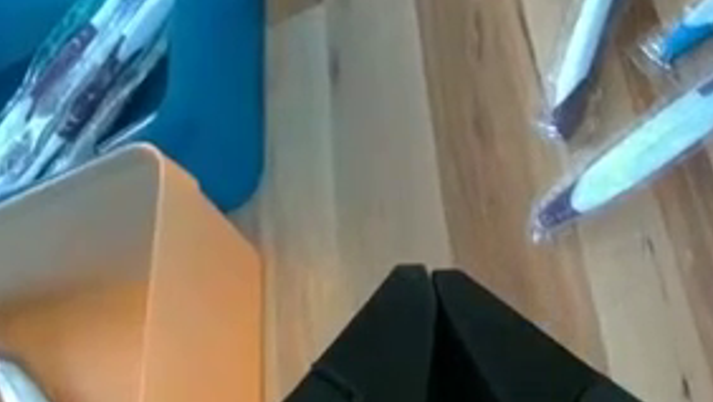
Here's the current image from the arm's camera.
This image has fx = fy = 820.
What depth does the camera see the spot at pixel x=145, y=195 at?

30.0 cm

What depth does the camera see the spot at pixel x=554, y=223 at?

26.2 cm

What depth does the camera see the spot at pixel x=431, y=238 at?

28.7 cm

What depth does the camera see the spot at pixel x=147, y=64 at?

40.4 cm

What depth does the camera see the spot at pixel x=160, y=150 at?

29.2 cm

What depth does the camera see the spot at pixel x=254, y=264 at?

31.8 cm

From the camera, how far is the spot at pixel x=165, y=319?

25.0 cm

